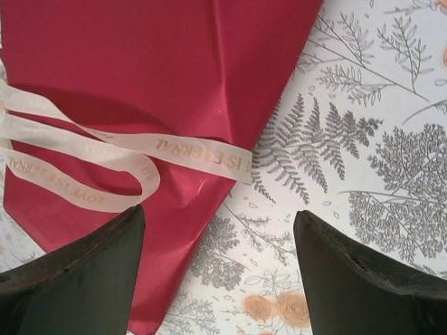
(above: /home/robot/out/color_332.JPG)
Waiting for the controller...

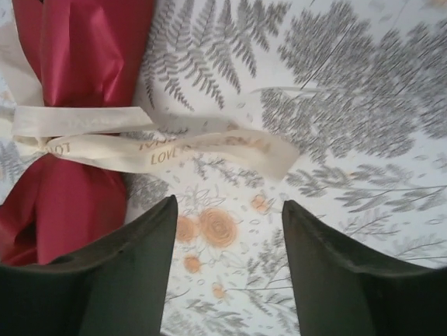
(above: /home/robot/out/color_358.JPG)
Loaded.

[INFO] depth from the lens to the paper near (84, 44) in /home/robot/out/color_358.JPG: 22.9 centimeters
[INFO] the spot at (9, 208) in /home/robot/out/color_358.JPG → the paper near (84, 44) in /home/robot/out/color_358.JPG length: 15.3 centimeters
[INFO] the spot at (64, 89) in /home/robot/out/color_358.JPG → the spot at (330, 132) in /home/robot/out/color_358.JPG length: 20.5 centimeters
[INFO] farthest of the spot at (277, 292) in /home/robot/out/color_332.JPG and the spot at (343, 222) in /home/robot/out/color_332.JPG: The spot at (277, 292) in /home/robot/out/color_332.JPG
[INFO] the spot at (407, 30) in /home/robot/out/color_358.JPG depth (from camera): 18.0 centimeters
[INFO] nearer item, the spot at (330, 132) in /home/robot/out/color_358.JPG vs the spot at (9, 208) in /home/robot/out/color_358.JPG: The spot at (330, 132) in /home/robot/out/color_358.JPG
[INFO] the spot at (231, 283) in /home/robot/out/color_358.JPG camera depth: 29.3 centimeters
